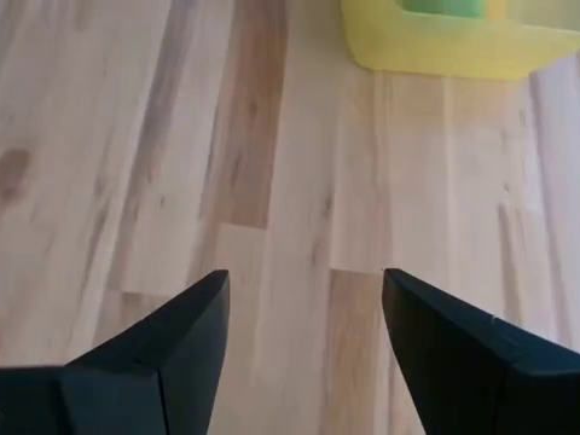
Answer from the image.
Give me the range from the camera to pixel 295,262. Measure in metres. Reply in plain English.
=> About 0.253 meters.
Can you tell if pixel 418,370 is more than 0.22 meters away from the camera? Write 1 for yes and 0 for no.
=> 0
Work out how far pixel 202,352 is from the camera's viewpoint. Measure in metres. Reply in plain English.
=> 0.077 meters.
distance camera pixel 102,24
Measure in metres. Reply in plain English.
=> Roughly 0.262 meters from the viewpoint.
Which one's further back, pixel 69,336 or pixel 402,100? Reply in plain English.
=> That would be pixel 402,100.
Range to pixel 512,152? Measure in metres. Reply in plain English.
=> Around 0.337 meters.
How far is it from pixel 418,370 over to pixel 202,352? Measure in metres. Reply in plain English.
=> Around 0.047 meters.
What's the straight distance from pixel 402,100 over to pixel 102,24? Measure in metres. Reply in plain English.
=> Close to 0.230 meters.
